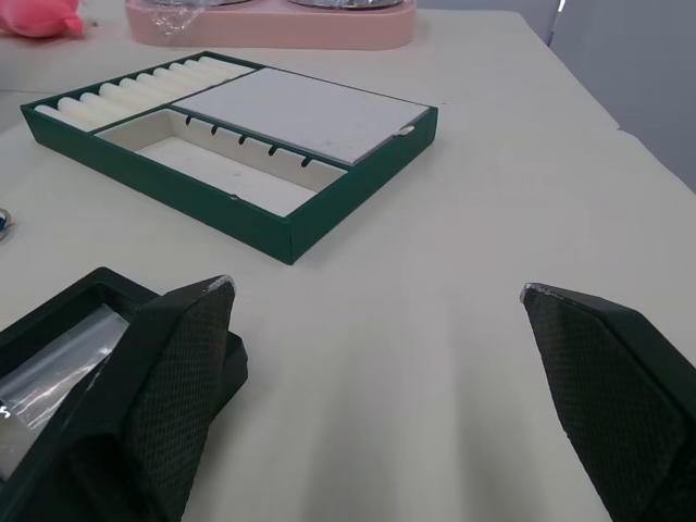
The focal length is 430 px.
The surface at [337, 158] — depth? about 21.8 cm
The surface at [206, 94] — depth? about 28.5 cm
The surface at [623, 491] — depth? about 6.8 cm
